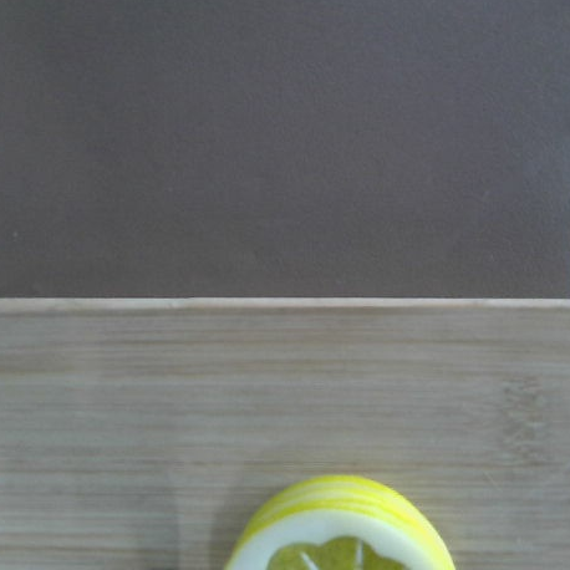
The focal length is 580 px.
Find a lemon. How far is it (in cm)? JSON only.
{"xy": [335, 520], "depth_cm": 13.2}
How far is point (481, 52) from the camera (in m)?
0.17
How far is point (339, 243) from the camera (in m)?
0.17
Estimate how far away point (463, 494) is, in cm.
14.9
